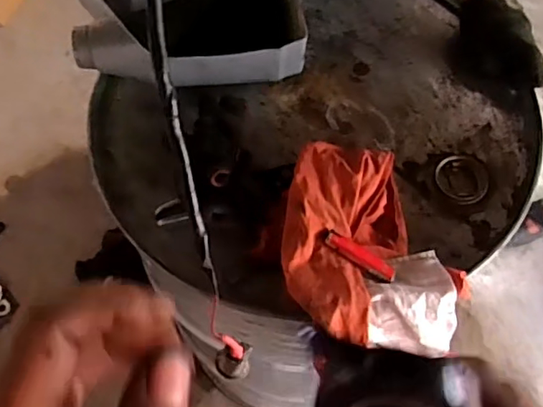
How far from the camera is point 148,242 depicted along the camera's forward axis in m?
0.657

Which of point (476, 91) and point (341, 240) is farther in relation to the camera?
point (476, 91)

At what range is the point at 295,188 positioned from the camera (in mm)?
624

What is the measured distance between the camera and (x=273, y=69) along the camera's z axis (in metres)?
0.717

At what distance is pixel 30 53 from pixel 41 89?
0.451ft

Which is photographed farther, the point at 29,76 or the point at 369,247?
the point at 29,76

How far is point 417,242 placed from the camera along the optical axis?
0.641 m

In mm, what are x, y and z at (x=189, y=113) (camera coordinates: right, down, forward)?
(-105, -116, 726)

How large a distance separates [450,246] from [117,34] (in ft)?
1.545

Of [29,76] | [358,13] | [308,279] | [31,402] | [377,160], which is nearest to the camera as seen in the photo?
[31,402]

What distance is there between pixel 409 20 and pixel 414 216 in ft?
1.040

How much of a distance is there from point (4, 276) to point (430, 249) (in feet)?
4.486

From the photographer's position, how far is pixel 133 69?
695mm

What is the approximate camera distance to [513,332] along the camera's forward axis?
1516 millimetres

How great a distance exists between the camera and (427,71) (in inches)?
30.18

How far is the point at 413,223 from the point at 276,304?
0.611 ft

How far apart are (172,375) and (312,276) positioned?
39.3cm

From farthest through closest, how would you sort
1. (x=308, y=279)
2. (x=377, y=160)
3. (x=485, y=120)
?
(x=485, y=120)
(x=377, y=160)
(x=308, y=279)

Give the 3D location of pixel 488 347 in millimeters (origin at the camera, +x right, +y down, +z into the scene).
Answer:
(565, 377, 1458)

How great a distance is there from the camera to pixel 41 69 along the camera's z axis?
2.139 metres

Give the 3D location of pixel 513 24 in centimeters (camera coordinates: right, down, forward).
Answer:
(31.1, -23.0, 71.6)

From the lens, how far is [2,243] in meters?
1.631

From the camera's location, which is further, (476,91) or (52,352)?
(476,91)
